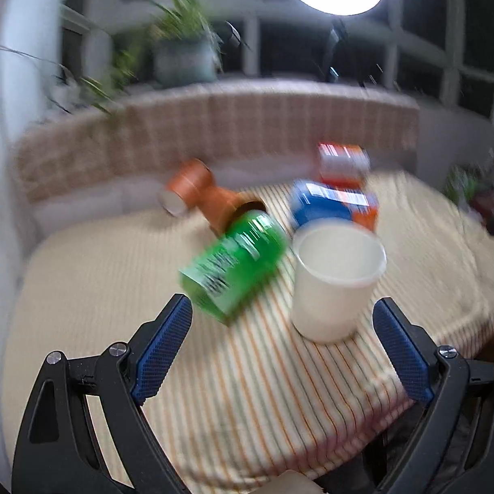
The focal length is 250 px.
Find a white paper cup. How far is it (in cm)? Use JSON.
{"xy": [340, 257], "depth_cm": 22.8}
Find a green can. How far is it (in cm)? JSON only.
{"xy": [223, 275], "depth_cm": 21.8}
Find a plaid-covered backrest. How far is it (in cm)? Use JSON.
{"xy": [234, 119], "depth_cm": 40.1}
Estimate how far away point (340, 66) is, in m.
1.122
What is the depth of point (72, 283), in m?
0.249
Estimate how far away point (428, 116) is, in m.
0.555
